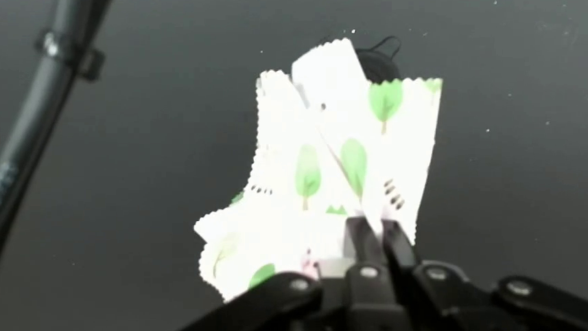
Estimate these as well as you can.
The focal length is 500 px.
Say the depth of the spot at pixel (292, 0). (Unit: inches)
~15.3 inches
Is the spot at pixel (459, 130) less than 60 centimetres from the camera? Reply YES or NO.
YES
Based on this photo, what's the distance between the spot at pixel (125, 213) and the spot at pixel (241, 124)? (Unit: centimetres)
~12.9 centimetres
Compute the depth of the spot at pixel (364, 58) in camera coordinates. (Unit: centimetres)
~39.8 centimetres
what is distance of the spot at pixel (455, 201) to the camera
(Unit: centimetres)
~42.1 centimetres
